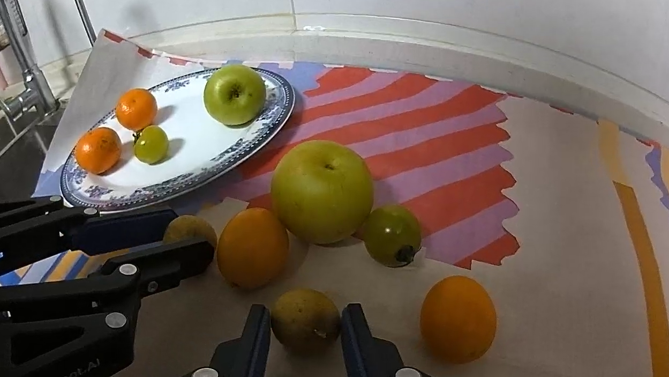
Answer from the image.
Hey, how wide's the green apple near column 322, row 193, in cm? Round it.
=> I'd estimate 5 cm.
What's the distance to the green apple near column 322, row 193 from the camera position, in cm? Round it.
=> The depth is 14 cm.
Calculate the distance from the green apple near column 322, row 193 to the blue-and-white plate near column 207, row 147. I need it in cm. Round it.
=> About 14 cm, straight-line.
